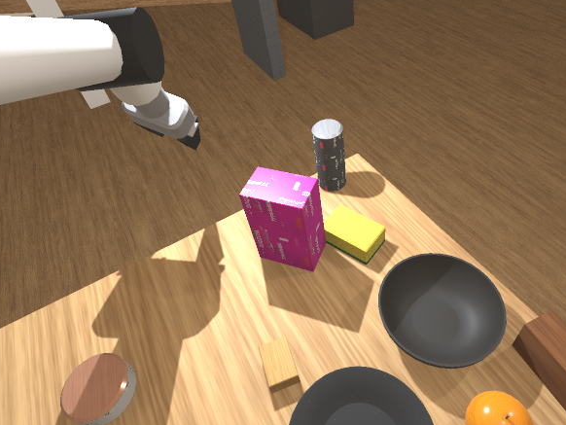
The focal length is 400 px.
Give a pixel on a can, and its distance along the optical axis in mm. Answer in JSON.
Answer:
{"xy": [330, 155], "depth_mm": 676}

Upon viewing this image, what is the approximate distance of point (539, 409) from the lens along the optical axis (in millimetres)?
468

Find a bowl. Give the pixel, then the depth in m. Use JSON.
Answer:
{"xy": [442, 310], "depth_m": 0.561}

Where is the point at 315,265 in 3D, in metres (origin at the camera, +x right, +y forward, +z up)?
(0.053, 0.644, -0.084)

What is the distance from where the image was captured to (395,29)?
8.434ft

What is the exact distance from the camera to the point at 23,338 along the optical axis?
0.65 meters

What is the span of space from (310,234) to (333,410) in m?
0.23

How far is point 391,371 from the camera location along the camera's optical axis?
1.722ft

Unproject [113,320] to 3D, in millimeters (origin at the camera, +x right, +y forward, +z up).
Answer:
(-257, 646, -164)

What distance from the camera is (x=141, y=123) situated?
55.0 cm

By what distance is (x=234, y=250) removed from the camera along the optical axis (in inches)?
27.41

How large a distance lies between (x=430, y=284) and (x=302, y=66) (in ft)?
6.88

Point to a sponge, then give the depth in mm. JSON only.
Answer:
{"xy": [354, 233], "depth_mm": 630}

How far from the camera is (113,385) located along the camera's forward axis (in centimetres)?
54.2

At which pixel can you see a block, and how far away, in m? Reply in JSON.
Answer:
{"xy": [278, 365], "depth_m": 0.531}

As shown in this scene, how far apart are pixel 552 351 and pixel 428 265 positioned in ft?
0.60

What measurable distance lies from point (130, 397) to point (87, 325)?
154 mm

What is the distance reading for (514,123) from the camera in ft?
5.91
